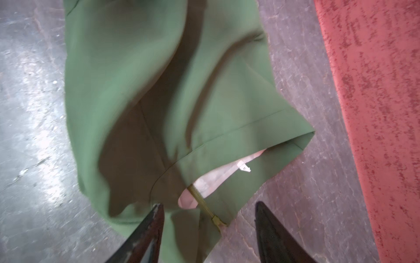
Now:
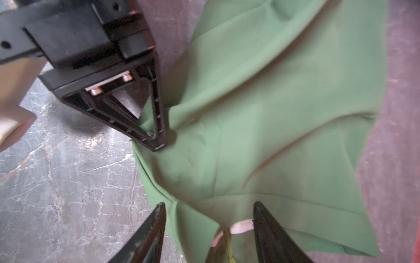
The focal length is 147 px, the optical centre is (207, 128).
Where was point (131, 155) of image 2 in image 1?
[28, 171]
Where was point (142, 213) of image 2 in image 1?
[65, 227]
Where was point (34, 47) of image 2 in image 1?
moved
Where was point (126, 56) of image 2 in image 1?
out of view
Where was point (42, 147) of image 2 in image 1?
out of view
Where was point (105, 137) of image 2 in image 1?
out of view
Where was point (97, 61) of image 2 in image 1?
out of view
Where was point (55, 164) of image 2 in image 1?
out of view
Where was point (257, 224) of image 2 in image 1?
on the gripper
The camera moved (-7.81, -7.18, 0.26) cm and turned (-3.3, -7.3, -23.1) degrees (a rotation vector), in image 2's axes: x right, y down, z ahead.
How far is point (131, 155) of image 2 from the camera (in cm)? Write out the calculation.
Match in image 1: (28, 171)
Lens distortion: small
With the camera's turn undone = (28, 171) rotated by (3.3, 7.3, 23.1) degrees = (68, 97)
Disparity in x = 68 − 131 = -63 px
Pixels from centre = 68 − 207 = -139 px
Depth = (focal length × move right − pixels from centre × move ahead) ÷ disparity = (147 × (-7.81) − (-139) × 0.26) ÷ (-63) = (-1148.07 − (-36.14)) ÷ (-63) = -1111.93 ÷ (-63) = 17.6 cm
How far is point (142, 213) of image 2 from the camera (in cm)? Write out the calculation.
Match in image 1: (65, 227)
Lens distortion: small, but non-square pixels can throw off triangulation
Depth ≈ 18.2 cm
